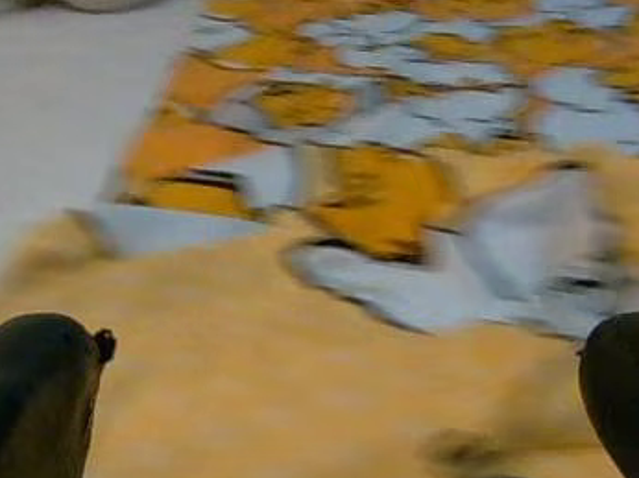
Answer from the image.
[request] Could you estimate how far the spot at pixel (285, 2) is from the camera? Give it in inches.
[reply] 41.8
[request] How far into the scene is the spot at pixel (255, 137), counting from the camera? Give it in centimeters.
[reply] 61.6
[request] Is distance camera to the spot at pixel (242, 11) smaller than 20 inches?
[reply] no
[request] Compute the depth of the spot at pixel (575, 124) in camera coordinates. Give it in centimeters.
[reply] 62.0
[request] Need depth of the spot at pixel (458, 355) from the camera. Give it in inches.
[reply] 12.0
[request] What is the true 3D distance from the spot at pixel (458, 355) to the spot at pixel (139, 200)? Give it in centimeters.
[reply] 28.1
